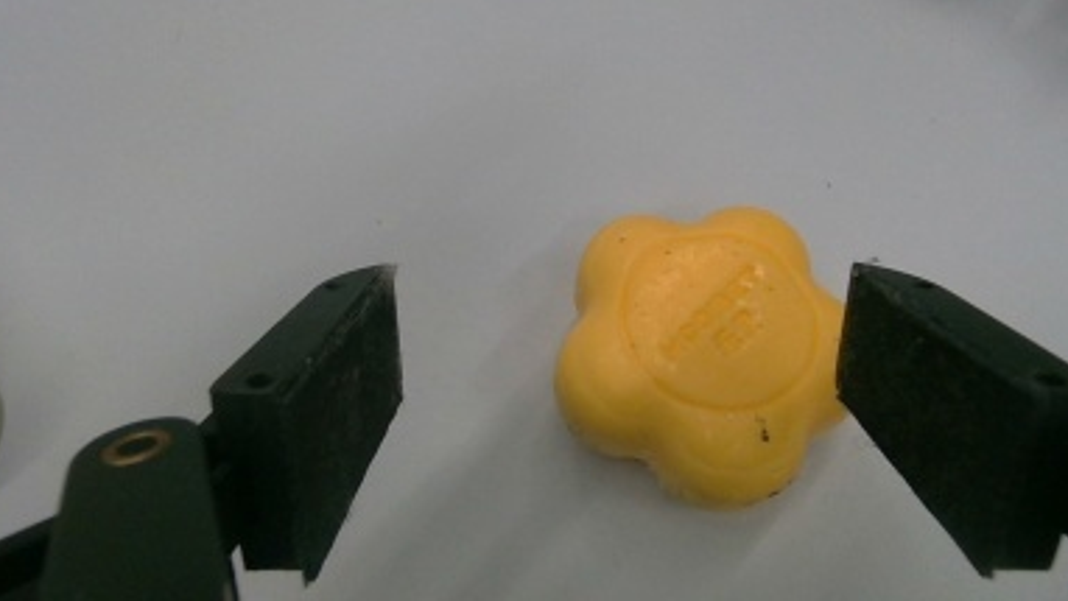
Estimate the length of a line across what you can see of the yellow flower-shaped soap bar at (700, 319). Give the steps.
Real span ≈ 5.6 cm
Endpoints: (695, 501), (703, 218)
Span in the image = √((703 - 695)² + (501 - 218)²) = 283 px
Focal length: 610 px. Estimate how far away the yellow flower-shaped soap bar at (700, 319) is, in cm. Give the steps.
Distance from the camera = focal length × real span / span in the image = 610 × 5.6 / 283 = 12.1 cm
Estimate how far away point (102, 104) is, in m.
0.19
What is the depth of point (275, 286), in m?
0.16
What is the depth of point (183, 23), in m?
0.21
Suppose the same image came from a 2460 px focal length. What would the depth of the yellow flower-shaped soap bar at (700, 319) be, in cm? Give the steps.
Distance from the camera = focal length × real span / span in the image = 2460 × 5.6 / 283 = 48.7 cm
